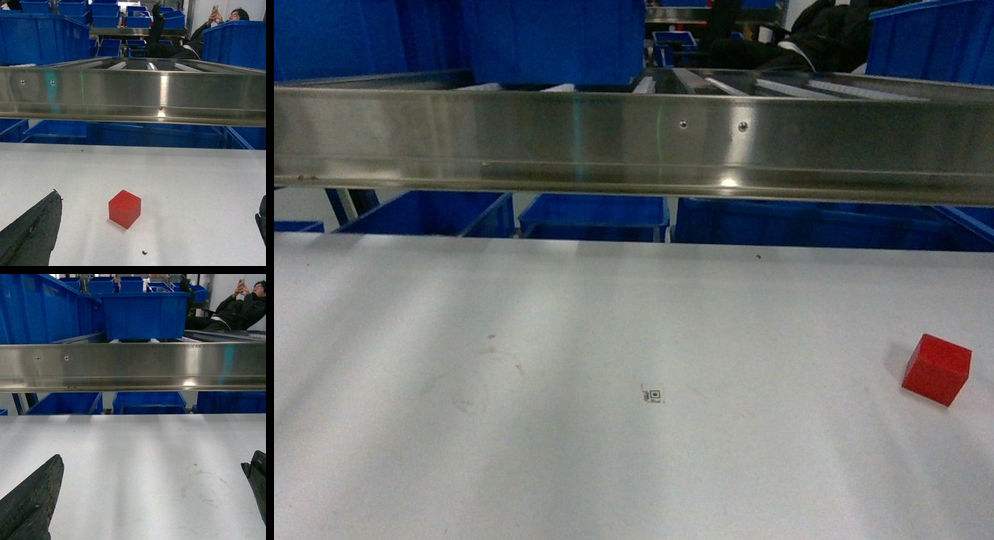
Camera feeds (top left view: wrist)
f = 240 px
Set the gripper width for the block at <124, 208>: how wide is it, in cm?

Approximately 4.7 cm.

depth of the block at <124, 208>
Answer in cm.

Around 33.4 cm.

